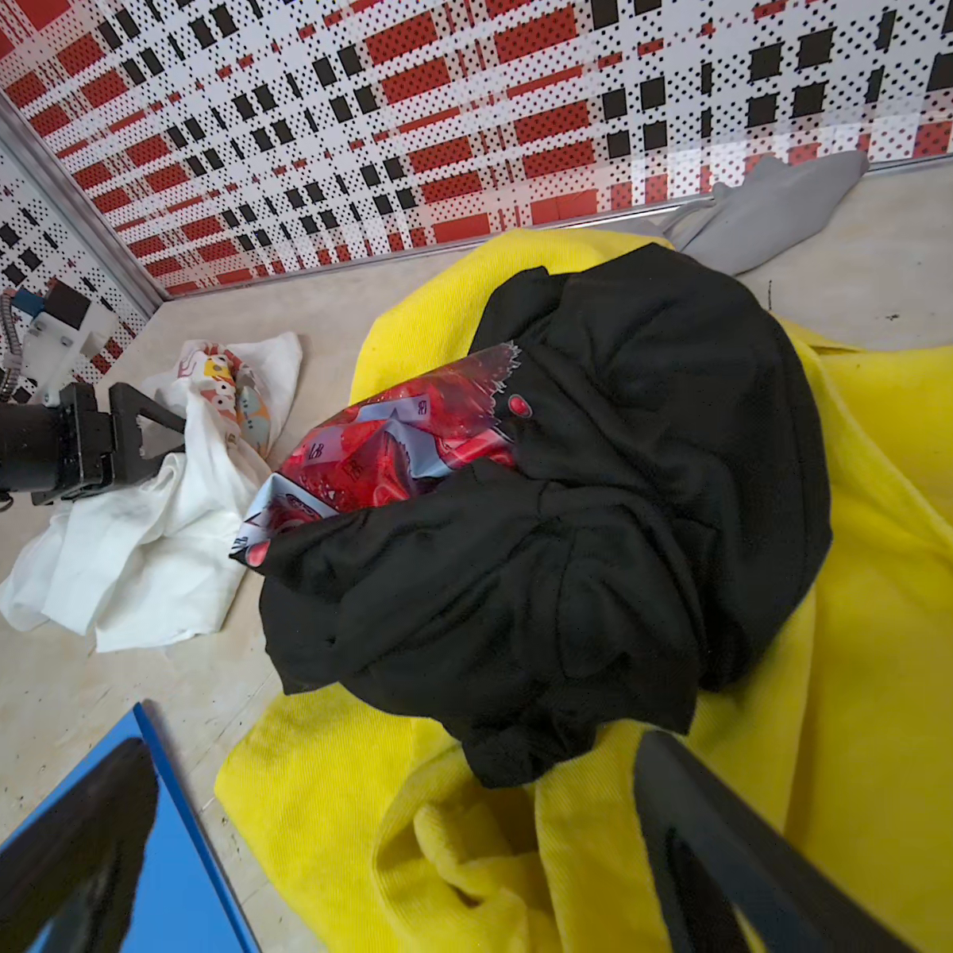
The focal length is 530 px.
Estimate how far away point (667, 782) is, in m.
0.085
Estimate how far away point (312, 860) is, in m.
0.245
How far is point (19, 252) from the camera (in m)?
0.708
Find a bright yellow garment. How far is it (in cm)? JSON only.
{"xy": [908, 729], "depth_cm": 15.7}
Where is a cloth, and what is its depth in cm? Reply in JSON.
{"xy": [129, 573], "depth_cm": 37.8}
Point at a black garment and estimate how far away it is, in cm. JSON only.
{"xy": [537, 603], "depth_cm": 18.8}
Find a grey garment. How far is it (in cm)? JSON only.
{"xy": [754, 220], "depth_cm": 37.1}
